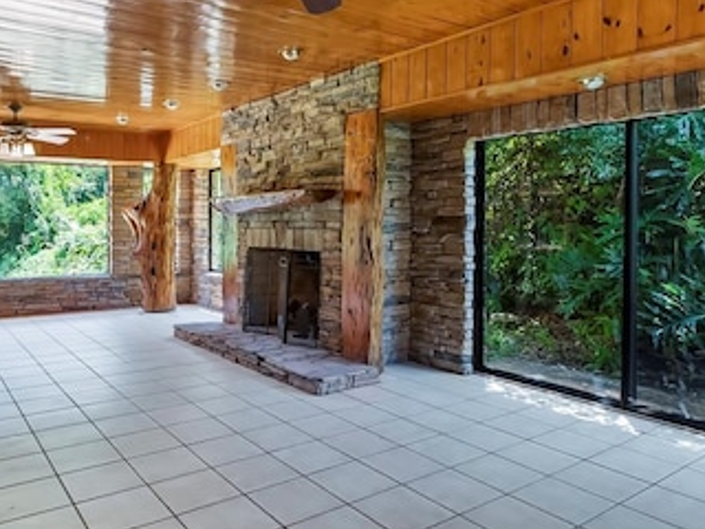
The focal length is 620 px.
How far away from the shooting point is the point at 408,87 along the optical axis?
450 centimetres

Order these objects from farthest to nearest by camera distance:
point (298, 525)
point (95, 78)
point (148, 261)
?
point (148, 261) → point (95, 78) → point (298, 525)

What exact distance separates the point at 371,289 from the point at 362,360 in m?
0.55

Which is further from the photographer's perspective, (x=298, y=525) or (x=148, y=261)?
(x=148, y=261)

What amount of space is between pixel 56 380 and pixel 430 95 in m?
3.39

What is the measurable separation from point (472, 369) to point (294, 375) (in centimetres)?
144

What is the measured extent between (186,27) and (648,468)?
140 inches

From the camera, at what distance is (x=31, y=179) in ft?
27.2

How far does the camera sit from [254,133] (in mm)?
6127

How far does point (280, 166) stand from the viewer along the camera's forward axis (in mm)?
5752

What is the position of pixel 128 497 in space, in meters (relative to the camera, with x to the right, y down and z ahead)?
(-0.96, 0.99, 2.52)

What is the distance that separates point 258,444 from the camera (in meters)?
3.22

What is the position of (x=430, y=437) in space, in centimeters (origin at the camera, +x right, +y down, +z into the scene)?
(41, 95, 342)

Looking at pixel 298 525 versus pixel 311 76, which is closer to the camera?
pixel 298 525

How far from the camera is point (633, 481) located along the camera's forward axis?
293 cm

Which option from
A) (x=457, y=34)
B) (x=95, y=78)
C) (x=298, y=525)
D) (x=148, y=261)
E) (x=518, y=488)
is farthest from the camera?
(x=148, y=261)

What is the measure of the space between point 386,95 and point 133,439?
3002 mm

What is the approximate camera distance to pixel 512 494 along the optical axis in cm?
272

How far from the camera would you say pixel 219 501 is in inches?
99.2

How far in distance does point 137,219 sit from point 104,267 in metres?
1.17

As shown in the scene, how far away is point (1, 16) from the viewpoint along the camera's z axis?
141 inches

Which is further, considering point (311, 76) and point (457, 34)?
point (311, 76)

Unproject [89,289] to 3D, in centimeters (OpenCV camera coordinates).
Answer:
(-359, 34, 810)
